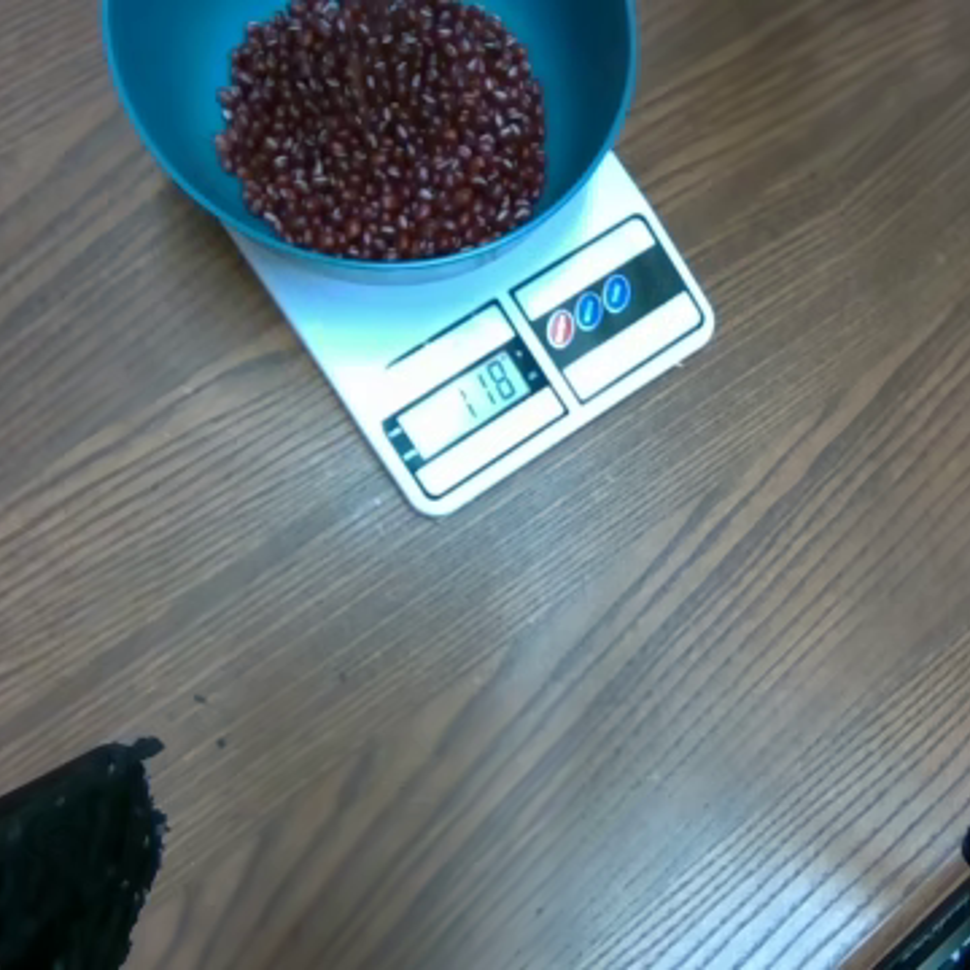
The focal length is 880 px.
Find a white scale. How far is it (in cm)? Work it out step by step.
Location: (478, 362)
Edges: (332, 383), (633, 184)
Apparent span = sqrt((633 - 332)^2 + (383 - 184)^2) = 361 px
Physical span ≈ 15.2 cm
Distance from the camera = focal length * physical span / apparent span = 880 * 15.2 / 361 = 37.1 cm
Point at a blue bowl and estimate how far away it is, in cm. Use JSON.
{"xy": [171, 39], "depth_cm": 29.7}
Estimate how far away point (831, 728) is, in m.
0.383
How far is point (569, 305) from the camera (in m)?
0.365
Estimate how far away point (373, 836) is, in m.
0.346
